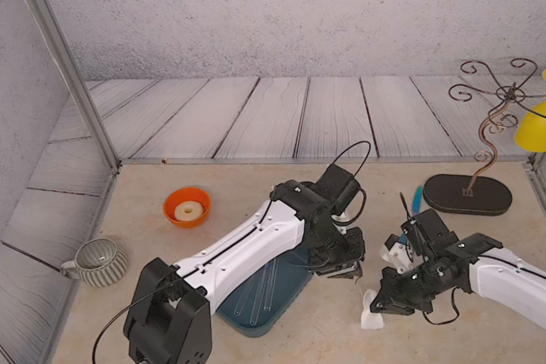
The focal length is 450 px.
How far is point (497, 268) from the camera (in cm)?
58.8
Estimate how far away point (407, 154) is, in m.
1.27
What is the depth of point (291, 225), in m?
0.59
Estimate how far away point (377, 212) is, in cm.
73.3
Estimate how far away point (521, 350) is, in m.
0.89
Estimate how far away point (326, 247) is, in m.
0.72
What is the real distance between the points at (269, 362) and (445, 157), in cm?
74.3
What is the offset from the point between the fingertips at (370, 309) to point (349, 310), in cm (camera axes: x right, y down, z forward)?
-2.9, 3.0, 10.5
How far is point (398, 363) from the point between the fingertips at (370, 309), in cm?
13.2
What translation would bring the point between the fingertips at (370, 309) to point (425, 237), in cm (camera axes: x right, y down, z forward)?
6.7, -14.9, -13.0
